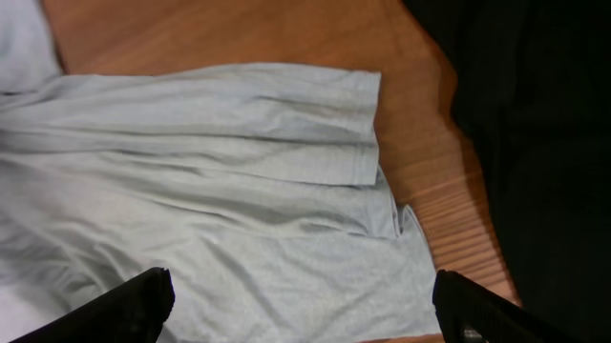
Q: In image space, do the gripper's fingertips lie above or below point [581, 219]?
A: below
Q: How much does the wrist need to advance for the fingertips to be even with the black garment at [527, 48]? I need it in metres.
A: about 0.223 metres
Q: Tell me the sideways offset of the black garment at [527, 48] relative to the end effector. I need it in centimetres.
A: 19.8 centimetres right
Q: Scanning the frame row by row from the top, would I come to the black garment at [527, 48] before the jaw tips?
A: yes
